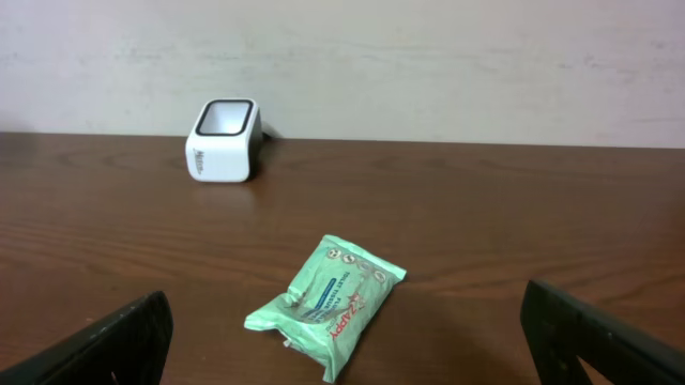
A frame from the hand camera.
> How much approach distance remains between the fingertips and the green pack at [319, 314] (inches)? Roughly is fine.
5
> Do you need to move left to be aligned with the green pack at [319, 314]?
yes
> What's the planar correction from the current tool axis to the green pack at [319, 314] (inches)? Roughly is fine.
1 to the left, then 5 down
